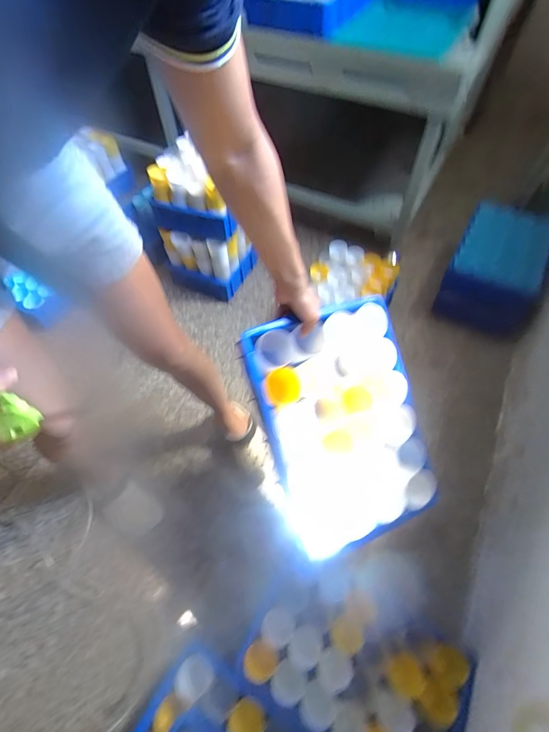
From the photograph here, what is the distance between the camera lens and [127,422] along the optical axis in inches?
41.47

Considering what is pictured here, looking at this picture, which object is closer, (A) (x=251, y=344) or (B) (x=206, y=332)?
(A) (x=251, y=344)

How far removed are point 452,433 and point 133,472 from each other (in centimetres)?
89.0

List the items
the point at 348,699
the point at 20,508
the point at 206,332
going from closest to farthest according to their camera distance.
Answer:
1. the point at 348,699
2. the point at 20,508
3. the point at 206,332

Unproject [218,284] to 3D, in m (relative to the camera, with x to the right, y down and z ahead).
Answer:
(-0.195, -0.281, 1.241)

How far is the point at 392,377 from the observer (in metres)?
0.629

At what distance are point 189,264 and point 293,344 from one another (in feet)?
2.616

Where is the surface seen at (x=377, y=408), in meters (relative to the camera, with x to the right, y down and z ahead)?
(0.185, 0.076, 0.643)

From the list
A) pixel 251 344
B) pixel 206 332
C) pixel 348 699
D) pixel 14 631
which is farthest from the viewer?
pixel 206 332

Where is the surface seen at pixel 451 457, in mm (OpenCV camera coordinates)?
(482, 249, 971)

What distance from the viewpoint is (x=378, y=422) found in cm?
64.0

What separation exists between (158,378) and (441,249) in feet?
3.535

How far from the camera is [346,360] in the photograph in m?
0.667

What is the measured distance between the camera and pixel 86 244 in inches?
18.96

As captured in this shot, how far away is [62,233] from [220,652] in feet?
2.742

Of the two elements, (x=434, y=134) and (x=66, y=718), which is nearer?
(x=66, y=718)

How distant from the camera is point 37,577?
2.841 ft

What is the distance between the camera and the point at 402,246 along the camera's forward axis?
4.421 ft

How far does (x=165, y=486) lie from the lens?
97.6cm

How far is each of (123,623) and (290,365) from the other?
0.703 meters

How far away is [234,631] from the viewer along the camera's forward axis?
2.542ft

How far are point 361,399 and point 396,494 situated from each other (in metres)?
0.180

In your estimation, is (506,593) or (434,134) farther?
(434,134)
